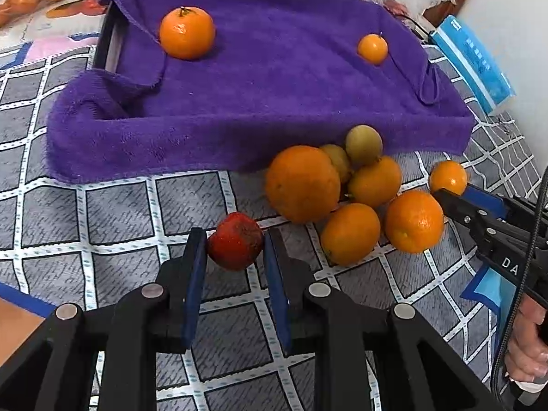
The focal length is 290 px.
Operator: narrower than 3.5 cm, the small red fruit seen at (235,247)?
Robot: Yep.
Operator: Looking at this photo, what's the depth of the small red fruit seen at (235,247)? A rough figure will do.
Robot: It's about 11 cm away.
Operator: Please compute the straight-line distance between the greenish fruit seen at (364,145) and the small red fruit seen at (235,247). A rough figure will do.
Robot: Looks like 10 cm.
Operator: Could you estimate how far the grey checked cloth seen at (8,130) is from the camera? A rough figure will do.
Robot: 15 cm, roughly.
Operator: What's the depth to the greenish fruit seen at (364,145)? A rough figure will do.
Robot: Maybe 15 cm.
